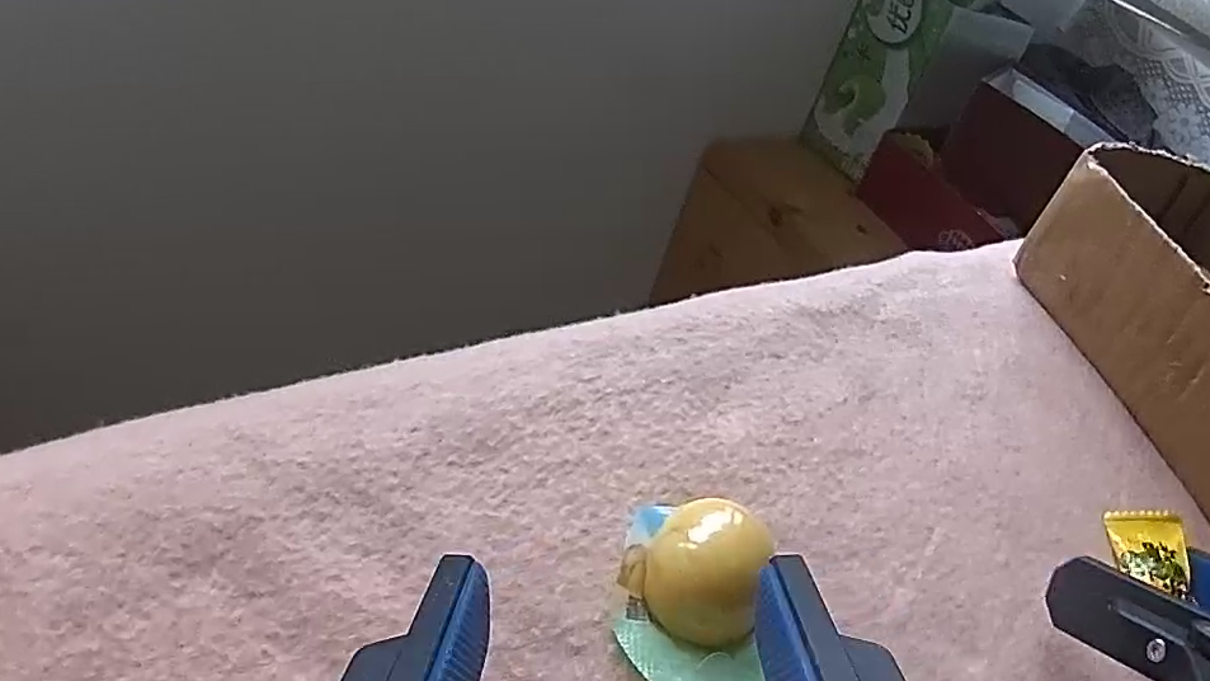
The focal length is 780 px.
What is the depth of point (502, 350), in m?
0.189
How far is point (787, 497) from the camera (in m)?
0.180
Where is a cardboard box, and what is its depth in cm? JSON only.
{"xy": [1148, 256], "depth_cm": 22.3}
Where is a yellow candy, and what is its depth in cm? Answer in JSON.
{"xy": [697, 571], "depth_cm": 14.3}
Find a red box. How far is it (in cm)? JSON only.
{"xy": [930, 215], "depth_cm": 74.7}
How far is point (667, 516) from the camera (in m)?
0.167
